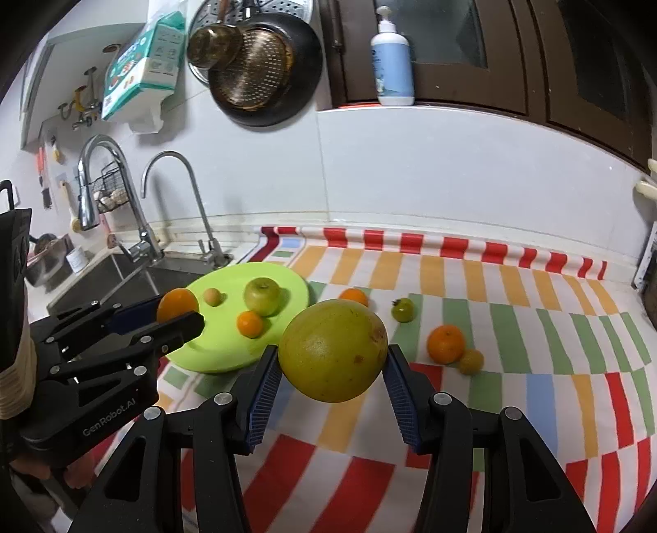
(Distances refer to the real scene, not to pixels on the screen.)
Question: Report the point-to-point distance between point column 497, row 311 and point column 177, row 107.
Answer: 72.8 centimeters

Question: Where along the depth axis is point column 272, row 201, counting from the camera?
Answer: 47.7 centimeters

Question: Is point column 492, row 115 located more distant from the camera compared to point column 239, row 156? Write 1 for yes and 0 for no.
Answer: 0

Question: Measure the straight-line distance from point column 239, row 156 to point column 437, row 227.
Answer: 39.9 centimeters

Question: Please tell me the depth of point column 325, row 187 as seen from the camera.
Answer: 42.6 centimeters

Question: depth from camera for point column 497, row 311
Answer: 28.4 centimeters

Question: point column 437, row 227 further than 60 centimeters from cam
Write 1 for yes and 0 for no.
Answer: 0

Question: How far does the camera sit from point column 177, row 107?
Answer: 39.2 centimeters

